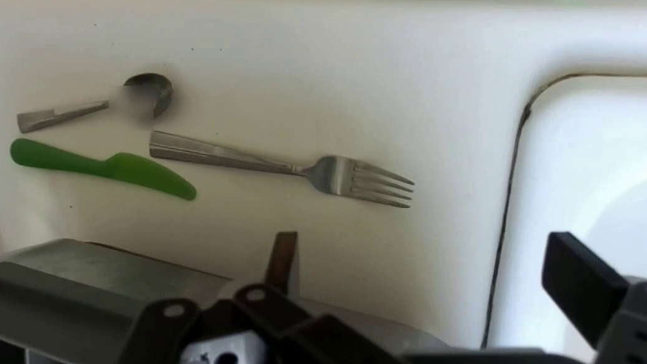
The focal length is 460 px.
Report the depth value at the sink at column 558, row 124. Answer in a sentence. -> From the lens, the sink at column 558, row 124 is about 25.1 centimeters away.
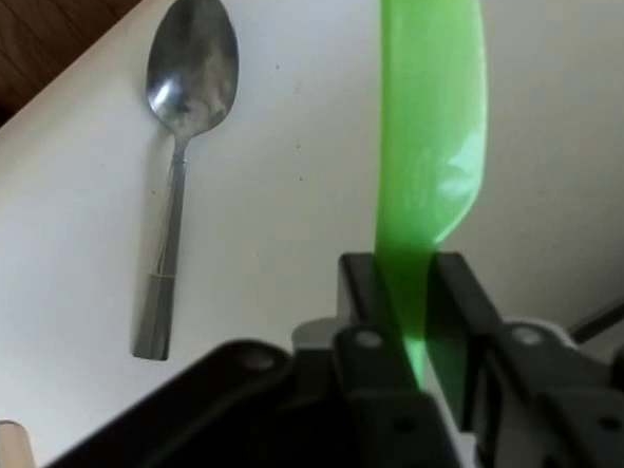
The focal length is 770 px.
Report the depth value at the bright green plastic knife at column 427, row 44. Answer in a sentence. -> From the lens, the bright green plastic knife at column 427, row 44 is about 15.3 centimeters away.
